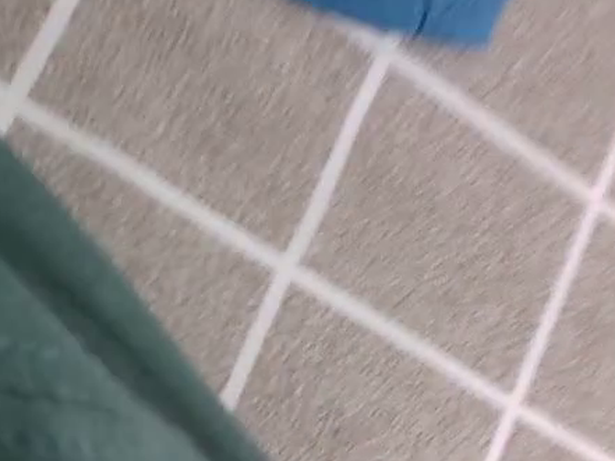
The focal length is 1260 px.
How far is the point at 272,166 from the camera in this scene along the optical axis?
20.6cm

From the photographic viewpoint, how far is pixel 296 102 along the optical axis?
8.22 inches

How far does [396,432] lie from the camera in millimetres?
219

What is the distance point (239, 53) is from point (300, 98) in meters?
0.013

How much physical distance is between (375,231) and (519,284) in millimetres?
34

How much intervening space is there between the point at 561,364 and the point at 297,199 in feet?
0.213

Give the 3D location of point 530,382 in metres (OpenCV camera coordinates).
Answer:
(0.041, 0.028, 0.236)

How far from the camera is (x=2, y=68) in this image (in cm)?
18.1

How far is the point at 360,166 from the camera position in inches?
8.50

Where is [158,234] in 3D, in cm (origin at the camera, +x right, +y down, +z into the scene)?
(-2.3, 0.1, 19.4)

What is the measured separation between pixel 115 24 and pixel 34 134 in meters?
0.021

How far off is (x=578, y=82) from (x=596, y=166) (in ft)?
0.053

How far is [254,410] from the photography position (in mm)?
203

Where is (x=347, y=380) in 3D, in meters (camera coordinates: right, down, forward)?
(0.007, 0.025, 0.213)

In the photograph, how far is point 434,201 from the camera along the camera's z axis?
22.4 centimetres

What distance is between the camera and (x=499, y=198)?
0.233 meters

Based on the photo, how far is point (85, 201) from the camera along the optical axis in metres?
0.188

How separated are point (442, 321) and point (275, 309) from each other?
0.035 m
